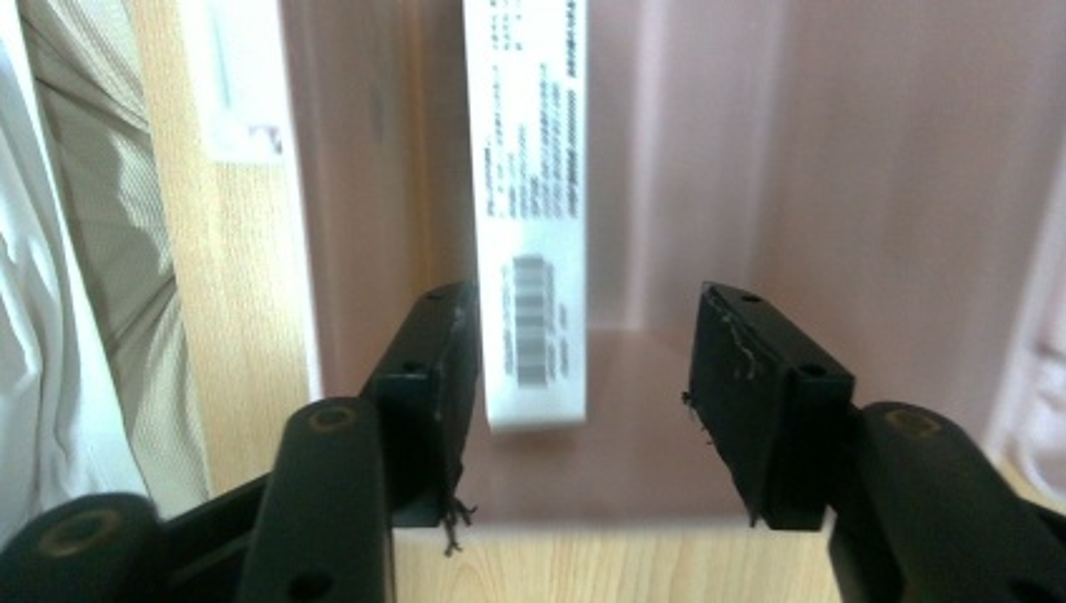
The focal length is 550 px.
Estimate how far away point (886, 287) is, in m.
0.237
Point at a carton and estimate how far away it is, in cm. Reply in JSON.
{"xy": [534, 214], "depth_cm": 14.0}
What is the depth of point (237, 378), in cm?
25.5
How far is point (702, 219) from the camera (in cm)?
23.7
